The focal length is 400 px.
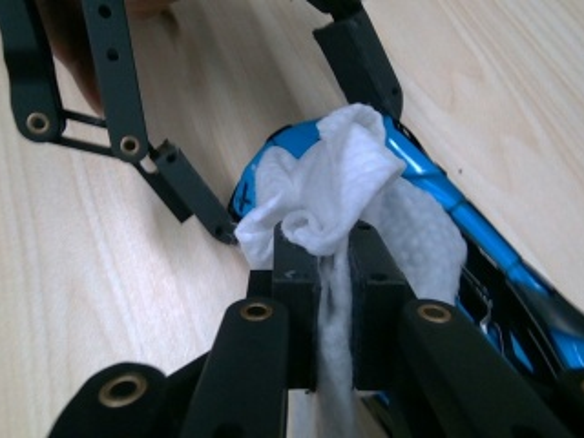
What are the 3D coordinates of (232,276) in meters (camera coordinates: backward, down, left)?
(-0.144, 0.021, 0.022)

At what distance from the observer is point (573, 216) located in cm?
15.3

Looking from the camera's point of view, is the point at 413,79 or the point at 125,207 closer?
the point at 125,207

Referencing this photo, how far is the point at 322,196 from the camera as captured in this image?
8.2cm

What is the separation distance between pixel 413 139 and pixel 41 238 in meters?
0.143

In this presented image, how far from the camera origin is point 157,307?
140mm

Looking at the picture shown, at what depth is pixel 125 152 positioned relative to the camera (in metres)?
0.109

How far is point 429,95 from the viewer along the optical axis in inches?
6.85

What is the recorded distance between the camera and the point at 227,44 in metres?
0.184

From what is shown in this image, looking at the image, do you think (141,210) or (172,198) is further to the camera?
(141,210)

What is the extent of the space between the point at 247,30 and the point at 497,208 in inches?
5.37

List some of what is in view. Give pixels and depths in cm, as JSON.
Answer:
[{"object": "crumpled white wipe", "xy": [344, 194], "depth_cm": 7.9}]

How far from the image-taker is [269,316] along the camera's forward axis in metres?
0.066

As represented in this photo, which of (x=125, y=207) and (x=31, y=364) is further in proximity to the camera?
(x=125, y=207)

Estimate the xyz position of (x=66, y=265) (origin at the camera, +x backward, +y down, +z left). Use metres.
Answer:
(-0.145, 0.017, 0.084)

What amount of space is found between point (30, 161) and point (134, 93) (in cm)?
8.7

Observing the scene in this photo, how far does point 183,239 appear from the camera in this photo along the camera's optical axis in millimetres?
149
